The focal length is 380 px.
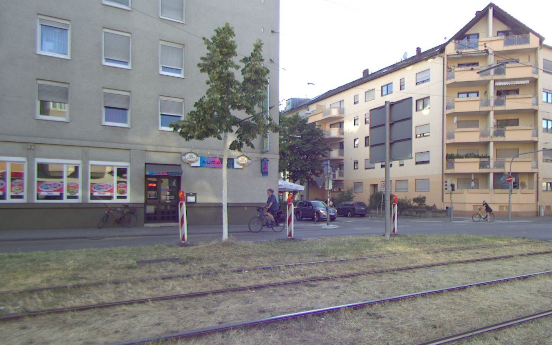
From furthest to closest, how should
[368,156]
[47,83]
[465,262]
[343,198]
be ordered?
[343,198] > [47,83] > [368,156] > [465,262]

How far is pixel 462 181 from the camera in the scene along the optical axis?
3621 cm

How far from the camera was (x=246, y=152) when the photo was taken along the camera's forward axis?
71.2 ft

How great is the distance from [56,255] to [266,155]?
1482cm

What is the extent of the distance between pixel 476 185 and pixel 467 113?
686 centimetres

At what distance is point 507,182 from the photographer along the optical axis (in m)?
33.2

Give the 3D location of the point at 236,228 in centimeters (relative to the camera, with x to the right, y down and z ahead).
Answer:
(-181, 255, 1781)

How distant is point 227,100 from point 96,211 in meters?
11.8

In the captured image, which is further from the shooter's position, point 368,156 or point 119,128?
point 119,128

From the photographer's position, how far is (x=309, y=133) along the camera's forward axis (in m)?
48.6

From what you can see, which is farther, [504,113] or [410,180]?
[410,180]

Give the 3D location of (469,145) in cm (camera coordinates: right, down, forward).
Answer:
(1917, -258, 3620)

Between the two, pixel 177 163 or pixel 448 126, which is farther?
pixel 448 126

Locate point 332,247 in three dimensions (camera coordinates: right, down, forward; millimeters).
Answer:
(1447, 1843, 9554)

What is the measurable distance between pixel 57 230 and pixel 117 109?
20.5 feet

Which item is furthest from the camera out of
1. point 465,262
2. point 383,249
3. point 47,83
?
point 47,83

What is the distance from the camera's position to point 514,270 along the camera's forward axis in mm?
6807

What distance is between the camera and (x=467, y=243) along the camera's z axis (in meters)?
10.3

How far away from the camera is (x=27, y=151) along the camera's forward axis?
17331 millimetres

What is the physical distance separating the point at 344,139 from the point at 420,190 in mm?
15150

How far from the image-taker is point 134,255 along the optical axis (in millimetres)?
8447

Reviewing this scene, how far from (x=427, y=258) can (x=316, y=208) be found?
21.7 m

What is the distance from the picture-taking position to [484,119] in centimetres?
3559
